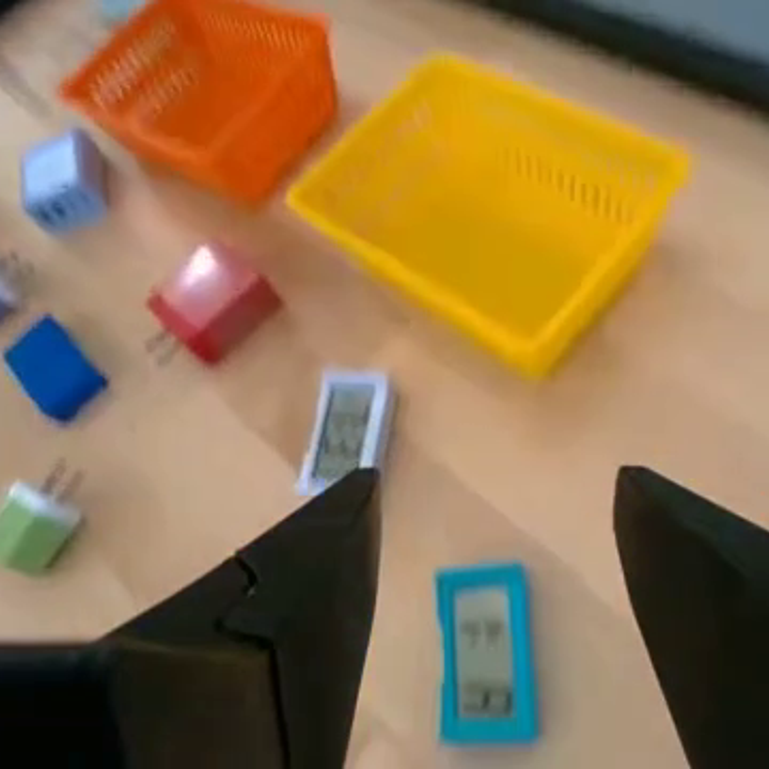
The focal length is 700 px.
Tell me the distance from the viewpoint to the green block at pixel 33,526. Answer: Around 320 millimeters.
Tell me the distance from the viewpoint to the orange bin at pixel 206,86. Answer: Around 482 millimeters.
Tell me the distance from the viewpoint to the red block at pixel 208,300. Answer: Around 355 millimeters.
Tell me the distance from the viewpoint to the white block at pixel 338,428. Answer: Around 317 millimeters.
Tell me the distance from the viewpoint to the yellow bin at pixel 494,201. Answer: Around 370 millimeters.
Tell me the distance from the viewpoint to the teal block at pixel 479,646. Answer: Around 264 millimeters.
